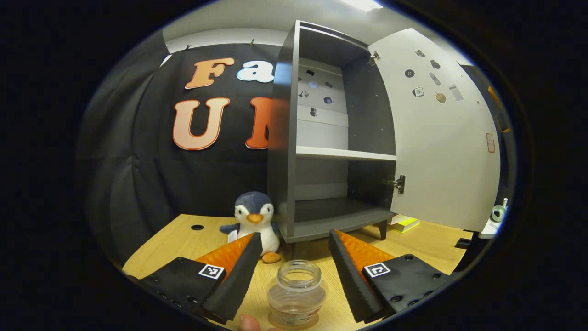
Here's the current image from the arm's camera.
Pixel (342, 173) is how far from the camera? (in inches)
23.6 in.

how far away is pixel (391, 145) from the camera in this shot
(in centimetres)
40.0 cm.

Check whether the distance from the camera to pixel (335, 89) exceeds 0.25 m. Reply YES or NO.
YES.

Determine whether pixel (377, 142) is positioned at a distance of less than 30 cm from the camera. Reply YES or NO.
NO.

